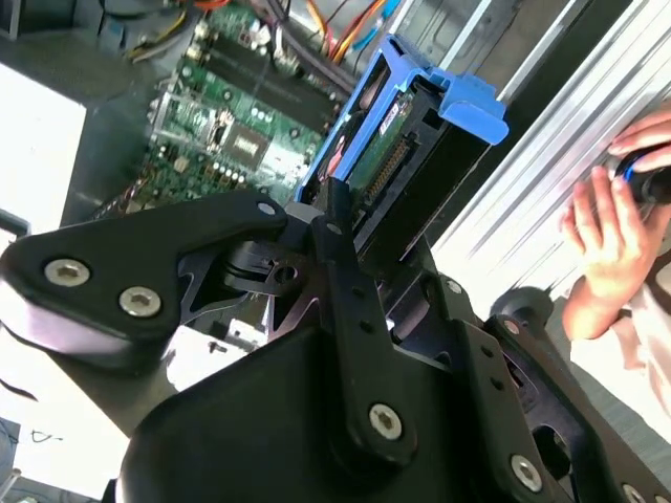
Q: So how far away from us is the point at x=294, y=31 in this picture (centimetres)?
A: 32.3
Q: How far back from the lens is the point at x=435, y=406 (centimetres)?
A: 8.1
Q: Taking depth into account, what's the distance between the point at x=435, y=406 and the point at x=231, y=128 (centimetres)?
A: 39.6
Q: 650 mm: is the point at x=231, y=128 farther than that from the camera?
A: no
